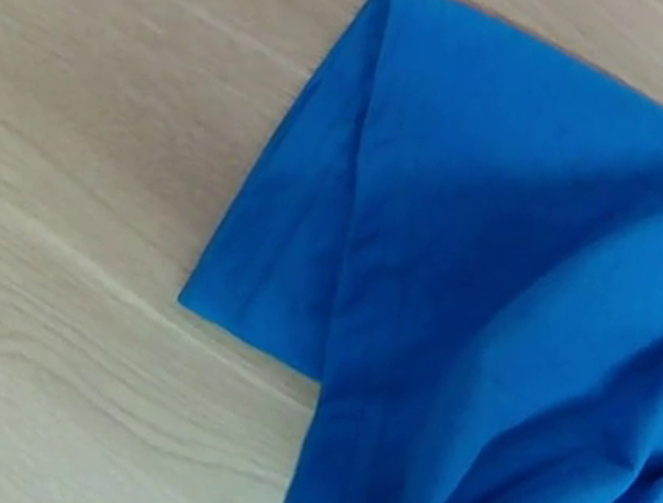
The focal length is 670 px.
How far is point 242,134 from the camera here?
0.218 m

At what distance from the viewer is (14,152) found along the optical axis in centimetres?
20.9

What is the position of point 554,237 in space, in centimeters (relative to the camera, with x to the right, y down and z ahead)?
(7.7, -0.6, 22.0)

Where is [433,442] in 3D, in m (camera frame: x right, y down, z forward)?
(0.032, 0.059, 0.201)

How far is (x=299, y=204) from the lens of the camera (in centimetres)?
21.5

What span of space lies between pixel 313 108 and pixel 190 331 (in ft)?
0.277

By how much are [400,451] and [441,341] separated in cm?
3.8

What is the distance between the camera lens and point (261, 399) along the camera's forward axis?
20.6 centimetres

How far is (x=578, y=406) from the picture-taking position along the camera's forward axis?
21.0cm

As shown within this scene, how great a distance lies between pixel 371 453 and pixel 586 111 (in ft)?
0.475

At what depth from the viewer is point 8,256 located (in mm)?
204

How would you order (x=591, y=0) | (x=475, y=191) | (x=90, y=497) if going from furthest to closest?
(x=591, y=0) > (x=475, y=191) > (x=90, y=497)

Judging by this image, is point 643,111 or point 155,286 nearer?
point 155,286

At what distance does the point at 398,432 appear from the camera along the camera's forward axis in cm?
20.4

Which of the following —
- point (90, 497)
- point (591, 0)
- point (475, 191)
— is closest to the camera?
point (90, 497)

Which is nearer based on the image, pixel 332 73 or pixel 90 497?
pixel 90 497

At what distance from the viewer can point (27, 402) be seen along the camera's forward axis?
197 mm

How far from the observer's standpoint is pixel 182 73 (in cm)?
21.9

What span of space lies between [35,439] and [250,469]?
0.072 meters

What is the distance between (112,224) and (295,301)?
65 mm

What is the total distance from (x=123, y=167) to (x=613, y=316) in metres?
0.173

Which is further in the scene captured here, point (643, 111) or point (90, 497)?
point (643, 111)

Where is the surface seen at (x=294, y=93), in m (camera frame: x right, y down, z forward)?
(-0.012, -0.054, 0.222)
